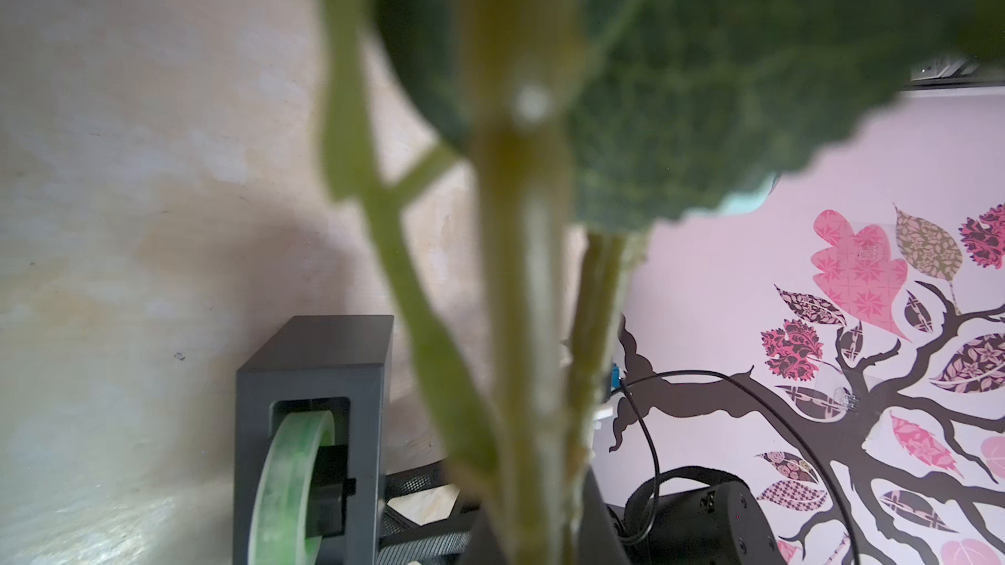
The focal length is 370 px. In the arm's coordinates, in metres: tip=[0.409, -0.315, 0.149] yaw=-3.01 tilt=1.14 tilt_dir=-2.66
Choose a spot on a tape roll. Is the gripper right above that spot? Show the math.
Tape roll: pixel (282, 553)
Where the gripper would land: (349, 383)
Offset right in the picture ≈ -0.026 m
Offset up in the picture ≈ -0.037 m
Picture right, in the arm's axes = (cos(yaw), sin(yaw)) = (cos(-3.01), sin(-3.01)) = (-0.991, -0.131)
Picture up, in the arm's axes = (-sin(yaw), cos(yaw)) = (0.131, -0.991)
Move = offset right × picture right + offset up × picture up = -0.026 × (-0.991, -0.131) + (-0.037) × (0.131, -0.991) = (0.021, 0.040) m
Goal = tip + move = (0.409, -0.315) + (0.021, 0.040) = (0.430, -0.275) m
Distance to move = √(0.021² + 0.040²) = 0.045 m
Lined up (within 0.02 m)? 0.045 ≥ 0.02, so no
